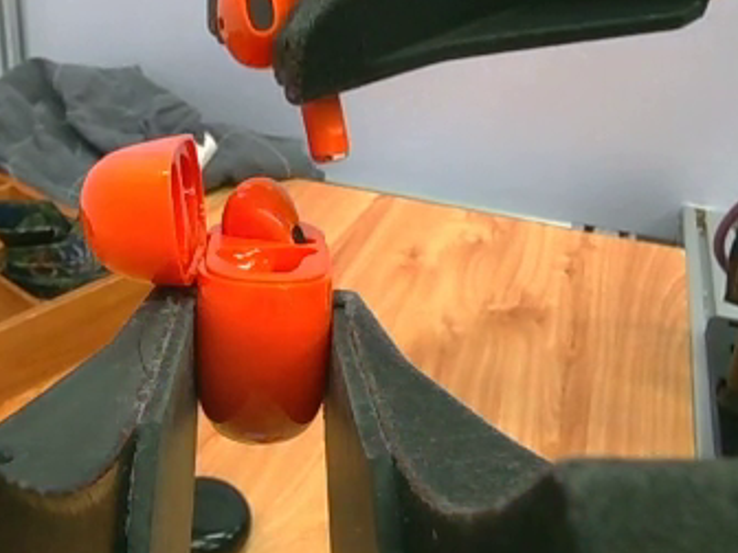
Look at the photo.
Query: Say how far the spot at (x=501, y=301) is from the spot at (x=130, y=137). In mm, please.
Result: 353
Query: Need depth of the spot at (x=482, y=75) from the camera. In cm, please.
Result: 81.1
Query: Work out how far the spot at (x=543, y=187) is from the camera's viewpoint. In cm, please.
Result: 84.4
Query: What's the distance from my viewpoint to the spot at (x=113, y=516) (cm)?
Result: 6.5
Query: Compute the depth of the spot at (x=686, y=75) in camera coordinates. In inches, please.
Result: 30.1
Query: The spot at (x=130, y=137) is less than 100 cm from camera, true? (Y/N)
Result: Y
